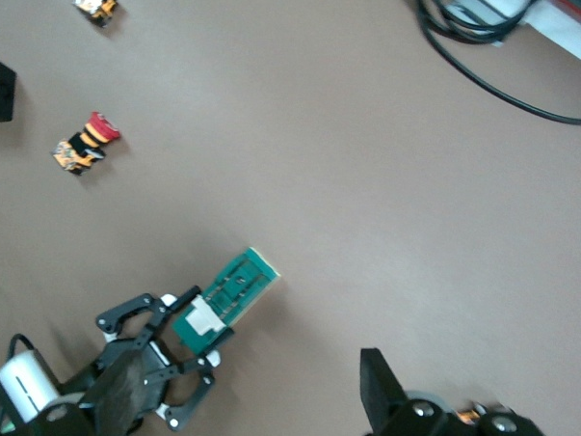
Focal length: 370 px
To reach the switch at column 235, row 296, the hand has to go left.
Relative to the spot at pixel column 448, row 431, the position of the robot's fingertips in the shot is higher.
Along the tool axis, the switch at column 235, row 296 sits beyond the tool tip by 20.5cm.
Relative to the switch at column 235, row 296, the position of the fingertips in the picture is lower.
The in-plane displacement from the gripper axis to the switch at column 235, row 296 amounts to 2.7cm left and 3.5cm down.
